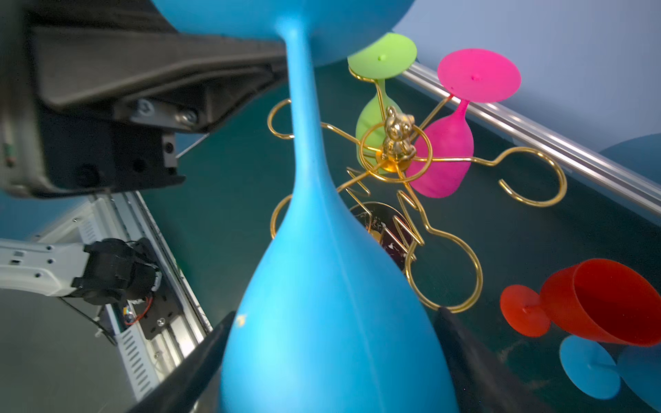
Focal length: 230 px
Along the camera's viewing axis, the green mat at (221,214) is 55cm out.
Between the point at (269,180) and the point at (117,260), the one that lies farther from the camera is the point at (269,180).
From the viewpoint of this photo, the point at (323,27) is 8cm away.
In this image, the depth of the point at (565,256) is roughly 43cm.
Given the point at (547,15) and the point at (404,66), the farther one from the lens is the point at (547,15).
